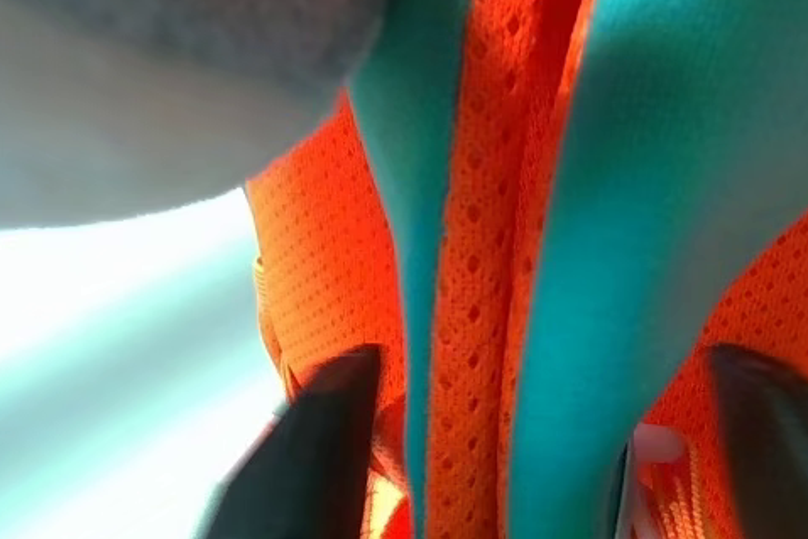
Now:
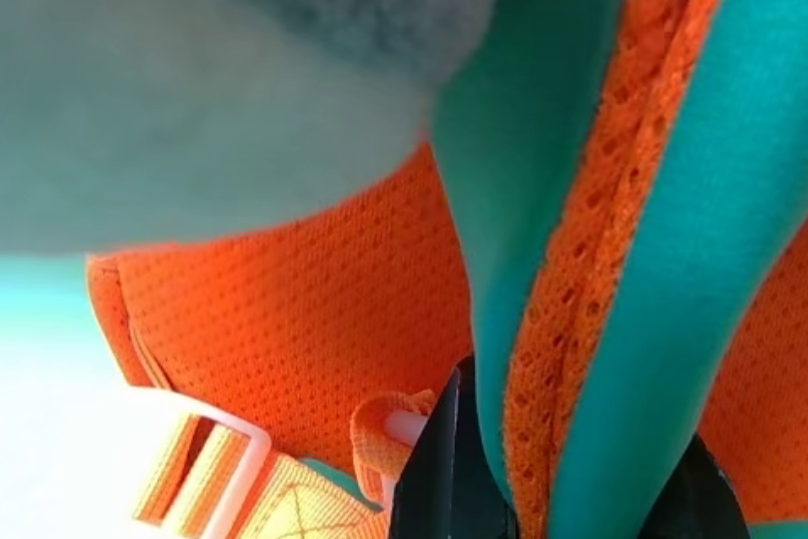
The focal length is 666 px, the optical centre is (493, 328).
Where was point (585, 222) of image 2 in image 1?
moved
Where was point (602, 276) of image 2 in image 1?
moved
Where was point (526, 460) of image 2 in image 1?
moved
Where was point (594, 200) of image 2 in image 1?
moved
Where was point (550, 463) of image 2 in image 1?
moved
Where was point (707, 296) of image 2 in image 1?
moved
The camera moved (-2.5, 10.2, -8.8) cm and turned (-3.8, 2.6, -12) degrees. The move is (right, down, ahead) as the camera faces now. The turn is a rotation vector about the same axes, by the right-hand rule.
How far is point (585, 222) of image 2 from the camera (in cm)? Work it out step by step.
In image 1: it moved, so can't triangulate
Depth ≈ 6.8 cm
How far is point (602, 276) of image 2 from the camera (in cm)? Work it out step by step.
In image 1: it moved, so can't triangulate
Depth ≈ 6.9 cm
